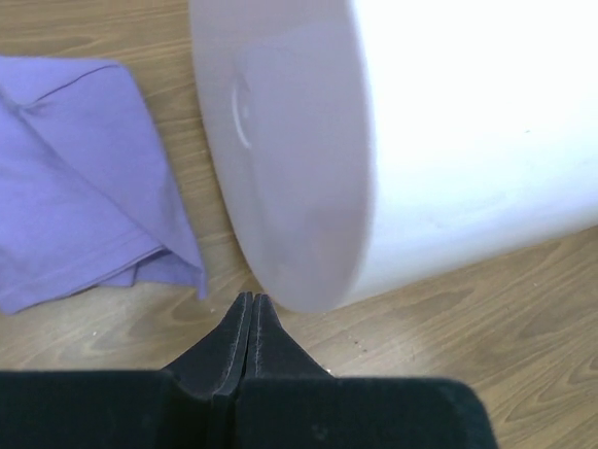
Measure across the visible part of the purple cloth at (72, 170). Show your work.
Physical size ≈ 16.7 cm
Edge pixels: (72, 60), (72, 292)
Size in the image = 292 − 60 = 232 px
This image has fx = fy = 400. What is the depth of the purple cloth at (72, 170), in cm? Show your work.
Distance = focal length × physical size / size in the image = 400 × 16.7 / 232 = 28.8 cm
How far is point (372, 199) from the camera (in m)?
0.125
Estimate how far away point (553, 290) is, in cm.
43.1
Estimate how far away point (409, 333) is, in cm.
37.6
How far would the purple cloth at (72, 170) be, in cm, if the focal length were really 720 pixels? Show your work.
Distance = focal length × physical size / size in the image = 720 × 16.7 / 232 = 51.8 cm
